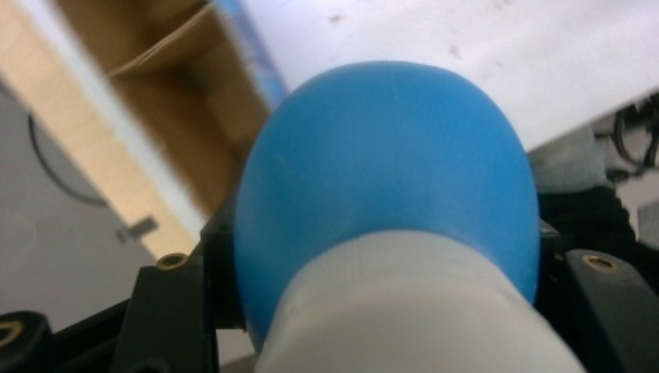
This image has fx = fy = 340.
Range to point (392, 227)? 0.073 m
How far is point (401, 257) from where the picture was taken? 0.064 m
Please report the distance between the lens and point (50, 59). 0.388 m
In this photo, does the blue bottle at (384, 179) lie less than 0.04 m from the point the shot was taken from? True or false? false
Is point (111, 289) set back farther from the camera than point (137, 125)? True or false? true
